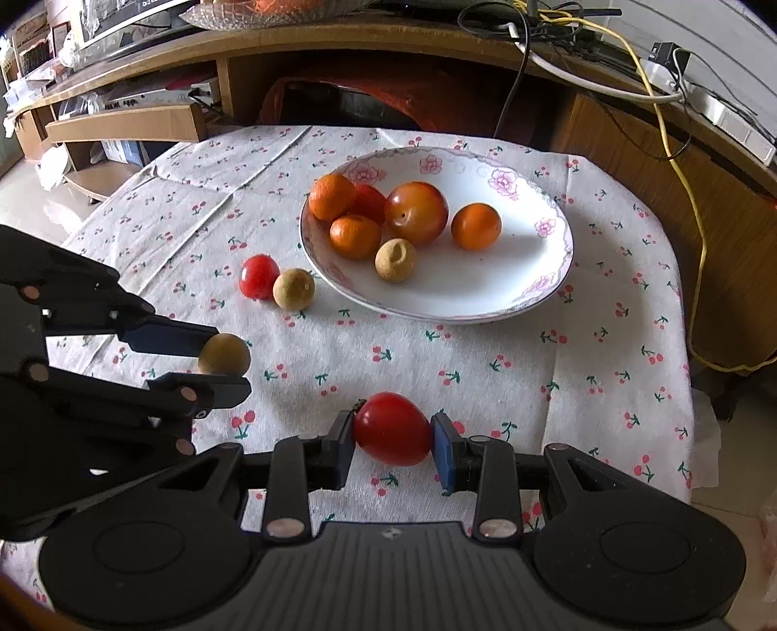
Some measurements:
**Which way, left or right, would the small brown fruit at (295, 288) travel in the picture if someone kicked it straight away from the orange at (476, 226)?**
left

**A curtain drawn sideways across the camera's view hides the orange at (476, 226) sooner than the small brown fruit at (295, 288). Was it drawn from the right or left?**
right

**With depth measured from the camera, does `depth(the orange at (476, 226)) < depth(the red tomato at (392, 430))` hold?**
no

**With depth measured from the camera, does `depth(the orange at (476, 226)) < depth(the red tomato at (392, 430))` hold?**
no

